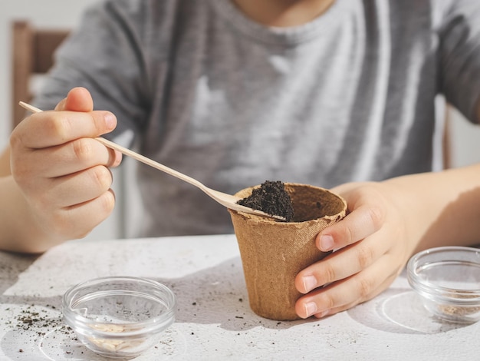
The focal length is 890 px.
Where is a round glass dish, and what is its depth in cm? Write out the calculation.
Pixel: (119, 314)
Edge pixels: (64, 314), (174, 313)
Apparent size = sqrt((174 - 64)^2 + (314 - 313)^2) = 110 px
True size ≈ 6.0 cm
Distance from the camera = focal length * true size / apparent size = 890 * 6.0 / 110 = 48.5 cm
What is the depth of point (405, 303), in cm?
51.2
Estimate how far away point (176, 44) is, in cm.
72.1
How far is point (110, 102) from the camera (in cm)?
70.1
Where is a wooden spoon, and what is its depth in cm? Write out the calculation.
Pixel: (194, 182)
Edge pixels: (19, 104), (284, 219)
Apparent size = sqrt((284 - 19)^2 + (219 - 104)^2) = 289 px
True size ≈ 16.3 cm
Distance from the camera = focal length * true size / apparent size = 890 * 16.3 / 289 = 50.2 cm
